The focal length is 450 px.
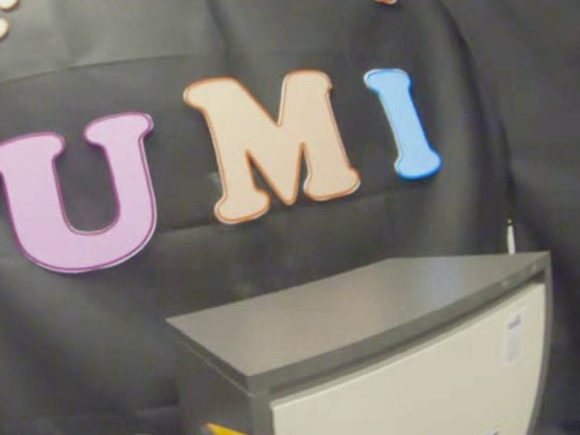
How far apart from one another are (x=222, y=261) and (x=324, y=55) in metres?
0.54

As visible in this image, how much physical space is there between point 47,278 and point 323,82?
69.2cm

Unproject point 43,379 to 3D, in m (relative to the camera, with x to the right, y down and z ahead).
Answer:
(-0.410, 0.331, 0.645)

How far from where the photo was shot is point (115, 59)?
2.404 ft

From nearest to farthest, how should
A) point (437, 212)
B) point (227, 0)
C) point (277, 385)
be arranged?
point (277, 385) < point (227, 0) < point (437, 212)

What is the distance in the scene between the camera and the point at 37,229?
0.67 meters

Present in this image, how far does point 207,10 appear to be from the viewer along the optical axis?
32.71 inches

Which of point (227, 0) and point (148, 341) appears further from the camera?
point (227, 0)

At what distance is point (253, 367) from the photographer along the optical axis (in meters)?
0.28

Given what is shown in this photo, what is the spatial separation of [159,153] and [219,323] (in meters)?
0.41

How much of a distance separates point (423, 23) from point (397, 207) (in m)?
0.61

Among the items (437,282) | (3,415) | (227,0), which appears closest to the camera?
(437,282)

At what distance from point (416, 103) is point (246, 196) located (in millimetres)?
519

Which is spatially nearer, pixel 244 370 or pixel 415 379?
pixel 244 370

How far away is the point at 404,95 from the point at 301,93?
0.28 m

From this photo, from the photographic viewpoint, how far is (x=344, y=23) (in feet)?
3.16

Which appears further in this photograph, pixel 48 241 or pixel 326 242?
pixel 326 242

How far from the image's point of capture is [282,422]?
27.1 centimetres

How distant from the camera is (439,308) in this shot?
33.0cm

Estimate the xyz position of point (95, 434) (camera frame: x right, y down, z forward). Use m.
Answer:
(-0.320, 0.459, 0.672)

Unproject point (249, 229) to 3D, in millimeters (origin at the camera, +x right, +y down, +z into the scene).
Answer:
(-72, 24, 807)

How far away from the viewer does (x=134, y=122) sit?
721 mm

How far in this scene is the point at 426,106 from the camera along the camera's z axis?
101.6cm
